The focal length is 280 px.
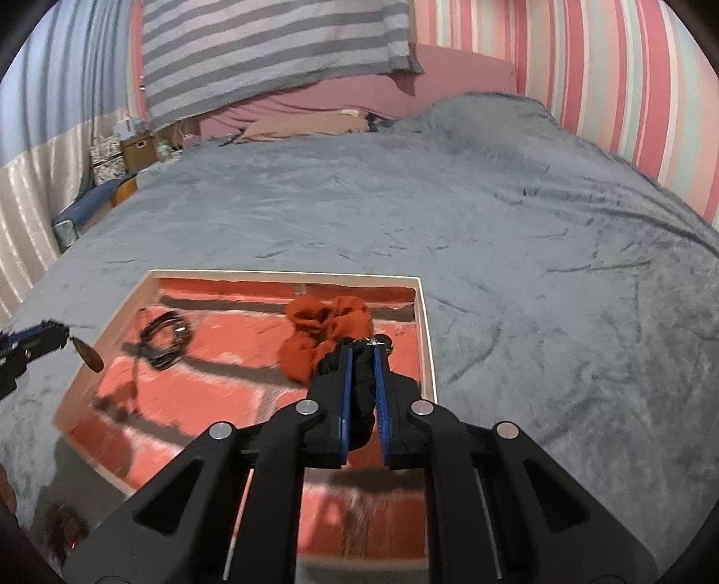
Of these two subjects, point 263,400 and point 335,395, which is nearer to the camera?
point 335,395

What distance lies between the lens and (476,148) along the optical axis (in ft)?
2.451

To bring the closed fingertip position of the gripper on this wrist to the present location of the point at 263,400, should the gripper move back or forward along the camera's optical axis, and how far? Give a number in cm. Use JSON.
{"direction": "forward", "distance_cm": 6.9}

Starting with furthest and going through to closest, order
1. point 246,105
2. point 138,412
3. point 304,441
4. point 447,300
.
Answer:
point 246,105 > point 447,300 > point 138,412 > point 304,441

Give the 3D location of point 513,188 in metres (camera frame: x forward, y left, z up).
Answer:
(0.521, -0.343, 0.217)

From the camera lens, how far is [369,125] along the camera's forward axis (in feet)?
4.162

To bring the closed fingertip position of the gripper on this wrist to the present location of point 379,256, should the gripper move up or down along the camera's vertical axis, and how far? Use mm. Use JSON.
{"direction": "up", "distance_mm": 74}

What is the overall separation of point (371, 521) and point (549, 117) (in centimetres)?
156.7

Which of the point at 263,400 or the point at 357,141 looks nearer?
the point at 263,400

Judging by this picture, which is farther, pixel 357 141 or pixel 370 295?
pixel 357 141

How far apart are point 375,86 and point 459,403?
1611mm

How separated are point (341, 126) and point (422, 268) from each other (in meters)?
1.177

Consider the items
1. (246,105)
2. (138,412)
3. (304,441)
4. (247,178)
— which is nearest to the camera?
(304,441)

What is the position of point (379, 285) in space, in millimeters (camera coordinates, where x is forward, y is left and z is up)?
(271, -20, 0)

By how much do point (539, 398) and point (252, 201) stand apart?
56.6cm

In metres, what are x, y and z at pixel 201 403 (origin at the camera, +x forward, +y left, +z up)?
(0.190, 0.132, -0.099)

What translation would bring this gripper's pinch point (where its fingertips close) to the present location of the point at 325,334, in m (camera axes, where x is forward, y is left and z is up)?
(0.077, 0.027, 0.000)

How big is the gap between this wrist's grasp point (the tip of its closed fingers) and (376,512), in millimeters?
108

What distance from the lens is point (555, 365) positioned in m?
0.203

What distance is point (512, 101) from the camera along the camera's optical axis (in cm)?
104.4

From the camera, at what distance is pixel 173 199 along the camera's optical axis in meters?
0.587

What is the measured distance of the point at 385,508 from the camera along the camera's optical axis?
135 millimetres

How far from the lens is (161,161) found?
1.402 metres

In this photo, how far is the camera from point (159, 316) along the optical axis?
0.249 meters

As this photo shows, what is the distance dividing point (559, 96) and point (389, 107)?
967 mm

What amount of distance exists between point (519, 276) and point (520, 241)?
0.308ft

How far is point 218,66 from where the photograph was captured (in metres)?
1.082
